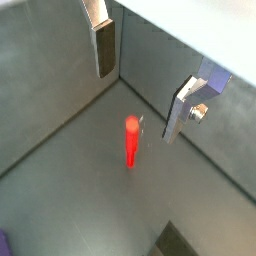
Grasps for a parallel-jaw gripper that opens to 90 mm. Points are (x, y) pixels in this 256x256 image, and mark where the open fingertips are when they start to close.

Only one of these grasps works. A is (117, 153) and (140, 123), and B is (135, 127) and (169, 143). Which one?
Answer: A

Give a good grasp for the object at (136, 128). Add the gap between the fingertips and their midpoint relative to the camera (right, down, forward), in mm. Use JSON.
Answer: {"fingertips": [[119, 138], [144, 140]], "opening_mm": 43, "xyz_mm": [12, 14, 271]}

